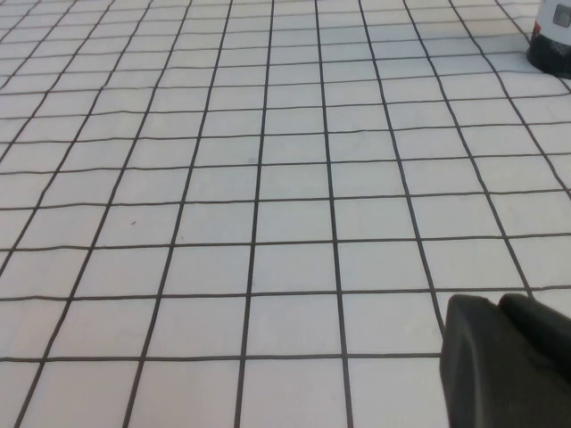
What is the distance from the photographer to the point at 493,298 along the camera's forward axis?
0.280 meters

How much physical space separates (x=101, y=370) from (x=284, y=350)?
0.089 m

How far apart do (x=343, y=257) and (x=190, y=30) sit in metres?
0.374

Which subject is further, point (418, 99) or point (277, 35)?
point (277, 35)

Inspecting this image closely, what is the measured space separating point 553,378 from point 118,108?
1.437 ft

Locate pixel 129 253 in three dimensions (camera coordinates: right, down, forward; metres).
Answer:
(-0.090, 0.019, 0.325)

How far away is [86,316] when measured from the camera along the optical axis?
291 mm

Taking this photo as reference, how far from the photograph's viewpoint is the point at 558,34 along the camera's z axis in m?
0.435

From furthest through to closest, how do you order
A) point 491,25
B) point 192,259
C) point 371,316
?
point 491,25 → point 192,259 → point 371,316

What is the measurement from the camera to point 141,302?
29.5 cm

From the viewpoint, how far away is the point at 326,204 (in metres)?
0.346

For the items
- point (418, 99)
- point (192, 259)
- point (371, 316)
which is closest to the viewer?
point (371, 316)

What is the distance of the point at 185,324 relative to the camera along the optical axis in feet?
0.925

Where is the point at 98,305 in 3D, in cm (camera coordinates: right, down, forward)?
(-9.9, 4.6, 29.6)

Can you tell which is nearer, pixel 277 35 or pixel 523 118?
pixel 523 118

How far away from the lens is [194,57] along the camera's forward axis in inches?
20.84

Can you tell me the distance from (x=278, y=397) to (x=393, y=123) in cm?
24.4

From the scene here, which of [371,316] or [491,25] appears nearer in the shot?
[371,316]

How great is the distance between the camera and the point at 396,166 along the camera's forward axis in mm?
371

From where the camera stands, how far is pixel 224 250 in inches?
12.67

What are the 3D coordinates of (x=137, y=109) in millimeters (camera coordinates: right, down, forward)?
(-120, -95, 458)

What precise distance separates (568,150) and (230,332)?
0.263 m

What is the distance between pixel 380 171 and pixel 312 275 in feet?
0.349
